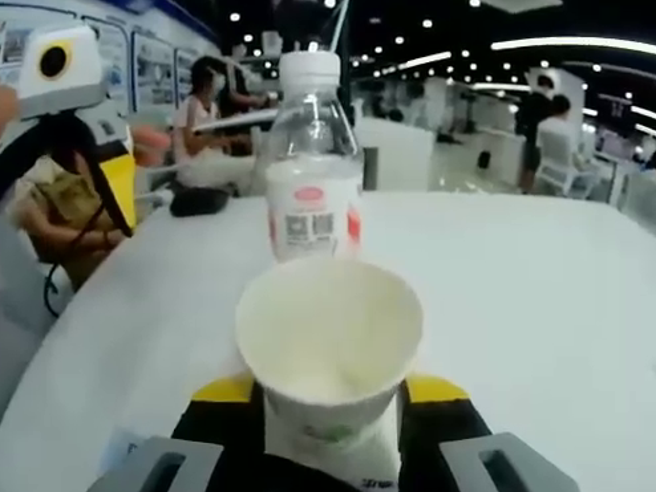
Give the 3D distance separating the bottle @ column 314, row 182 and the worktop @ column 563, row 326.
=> ~0.240 m
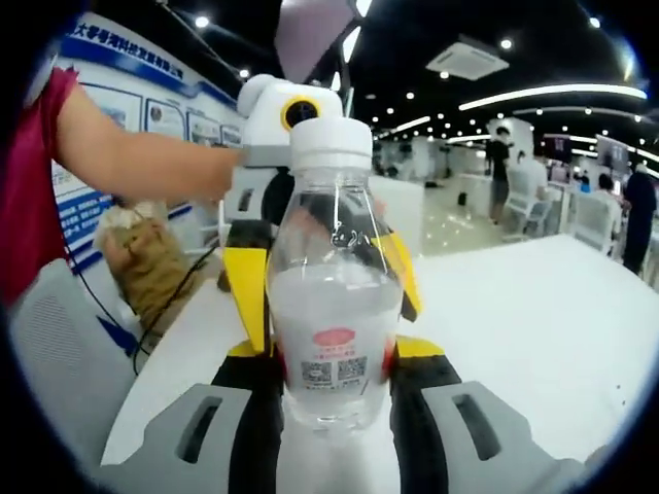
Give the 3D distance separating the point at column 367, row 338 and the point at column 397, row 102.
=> ~5.477 m
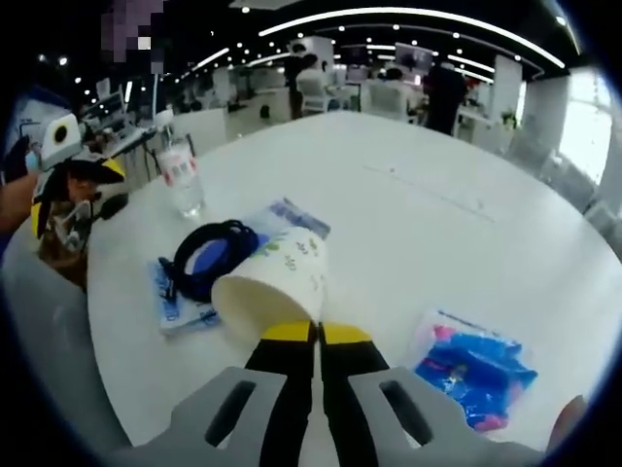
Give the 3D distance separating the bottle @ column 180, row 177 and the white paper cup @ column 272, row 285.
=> ~0.261 m
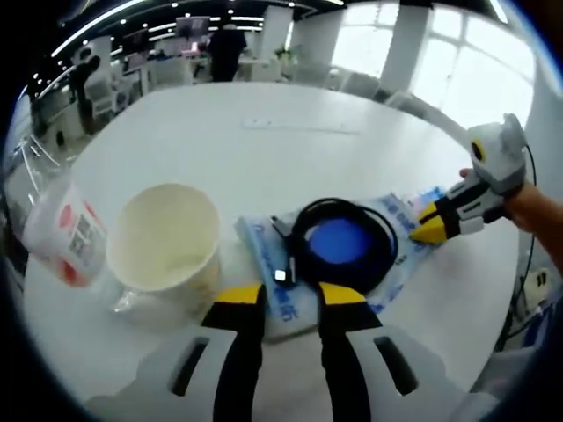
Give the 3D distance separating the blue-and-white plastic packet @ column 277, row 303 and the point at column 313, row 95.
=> ~0.804 m
